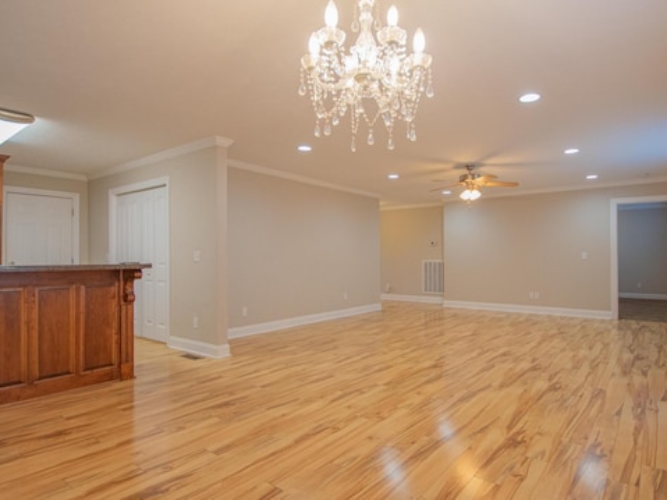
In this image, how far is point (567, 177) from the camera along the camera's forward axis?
6.55 m

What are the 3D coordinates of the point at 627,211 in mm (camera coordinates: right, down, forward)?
(7355, -971, 9854)

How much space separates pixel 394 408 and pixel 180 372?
2.26m

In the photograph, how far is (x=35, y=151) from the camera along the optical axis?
5.31 m

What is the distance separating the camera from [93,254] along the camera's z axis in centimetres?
670

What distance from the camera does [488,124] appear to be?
3983 mm

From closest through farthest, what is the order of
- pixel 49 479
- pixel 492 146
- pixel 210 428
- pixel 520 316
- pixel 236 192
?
pixel 49 479, pixel 210 428, pixel 492 146, pixel 236 192, pixel 520 316

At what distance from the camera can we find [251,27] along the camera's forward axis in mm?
2371

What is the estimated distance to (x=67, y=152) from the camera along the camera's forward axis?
535 cm

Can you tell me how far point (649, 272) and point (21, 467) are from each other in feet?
39.3

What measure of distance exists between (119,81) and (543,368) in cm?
452

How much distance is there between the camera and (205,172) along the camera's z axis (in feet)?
15.9

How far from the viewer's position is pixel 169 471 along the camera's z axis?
2240mm

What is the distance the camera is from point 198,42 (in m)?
2.57

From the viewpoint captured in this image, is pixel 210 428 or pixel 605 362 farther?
pixel 605 362

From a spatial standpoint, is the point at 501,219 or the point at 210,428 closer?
the point at 210,428

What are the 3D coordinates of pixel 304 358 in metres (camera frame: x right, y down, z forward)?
(-0.31, 1.21, 4.61)

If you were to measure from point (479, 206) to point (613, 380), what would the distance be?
5.35 m

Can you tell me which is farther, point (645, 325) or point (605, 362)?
point (645, 325)

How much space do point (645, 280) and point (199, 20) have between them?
11.4 m

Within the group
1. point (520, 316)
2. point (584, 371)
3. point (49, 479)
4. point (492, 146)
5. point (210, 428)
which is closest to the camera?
point (49, 479)

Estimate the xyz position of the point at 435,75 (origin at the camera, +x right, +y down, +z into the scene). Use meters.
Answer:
(0.74, -1.26, 2.95)

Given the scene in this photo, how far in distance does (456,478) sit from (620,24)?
263 cm
